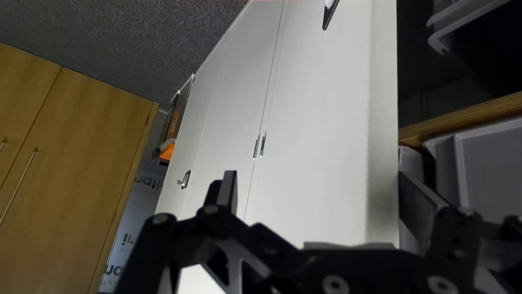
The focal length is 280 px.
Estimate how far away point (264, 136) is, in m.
0.83
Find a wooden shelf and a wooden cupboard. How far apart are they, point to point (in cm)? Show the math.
Wooden shelf: at (469, 116), depth: about 39.2 cm
Wooden cupboard: at (77, 175), depth: about 247.0 cm
Gap in the image plane: about 191.1 cm
Depth gap = 247.0 - 39.2 = 207.8 cm
Distance = sqrt(gap in the image plane^2 + depth gap^2) = sqrt(191.1^2 + 207.8^2) = 282.3 cm
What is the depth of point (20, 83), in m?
2.42
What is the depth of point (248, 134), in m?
0.94
